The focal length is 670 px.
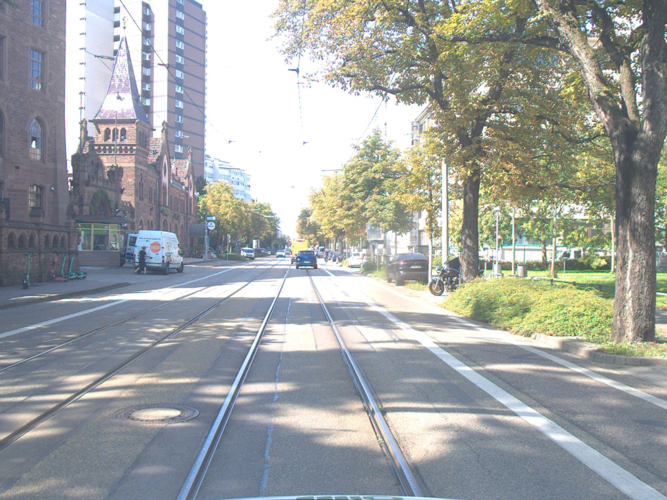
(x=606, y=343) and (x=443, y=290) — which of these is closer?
(x=606, y=343)

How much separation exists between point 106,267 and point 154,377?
37074 millimetres

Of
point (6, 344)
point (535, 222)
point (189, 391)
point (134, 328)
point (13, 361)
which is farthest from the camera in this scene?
point (535, 222)

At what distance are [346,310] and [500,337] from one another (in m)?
5.23

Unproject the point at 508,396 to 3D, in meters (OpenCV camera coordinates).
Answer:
(1.82, 1.46, 7.08)

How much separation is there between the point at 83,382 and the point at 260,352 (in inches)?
121

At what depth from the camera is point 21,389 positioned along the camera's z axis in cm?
701

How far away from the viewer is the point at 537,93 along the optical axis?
2033cm

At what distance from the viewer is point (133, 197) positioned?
58699mm

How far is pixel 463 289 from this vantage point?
20.1 metres

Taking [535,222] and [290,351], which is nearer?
[290,351]

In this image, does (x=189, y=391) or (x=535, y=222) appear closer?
(x=189, y=391)

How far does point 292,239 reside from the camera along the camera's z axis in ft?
245

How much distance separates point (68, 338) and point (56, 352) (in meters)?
1.45

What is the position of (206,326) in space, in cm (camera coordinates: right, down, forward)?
(-247, 141, 1301)

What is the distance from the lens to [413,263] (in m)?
33.1

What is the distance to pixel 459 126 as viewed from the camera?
2087 centimetres

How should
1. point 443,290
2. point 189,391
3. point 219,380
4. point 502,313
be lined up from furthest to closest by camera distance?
point 443,290, point 502,313, point 219,380, point 189,391

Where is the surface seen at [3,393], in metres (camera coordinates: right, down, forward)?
(-3.34, 1.38, 6.72)

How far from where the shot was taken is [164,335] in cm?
1165

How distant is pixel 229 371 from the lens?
837 centimetres

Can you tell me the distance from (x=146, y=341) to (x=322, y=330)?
335 centimetres

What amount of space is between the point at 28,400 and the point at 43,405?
0.29 m
